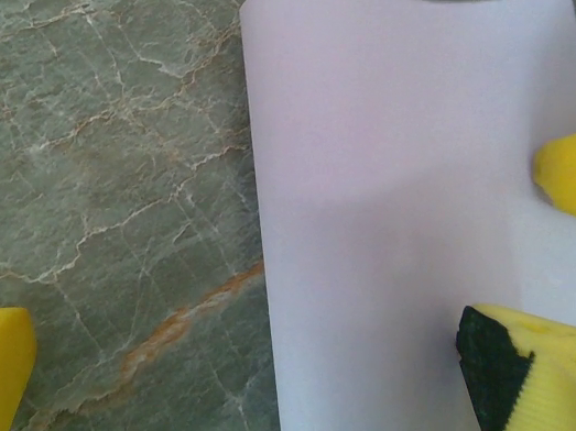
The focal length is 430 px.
**Work out how far the thin pale lilac paper sheet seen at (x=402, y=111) is from the camera's viewpoint.
[A] 21 centimetres
[B] 11 centimetres**
[B] 11 centimetres

**Estimate the left/right move needed to align the gripper with the thin pale lilac paper sheet.
[A] left: 4 centimetres
[B] right: 4 centimetres**
[B] right: 4 centimetres

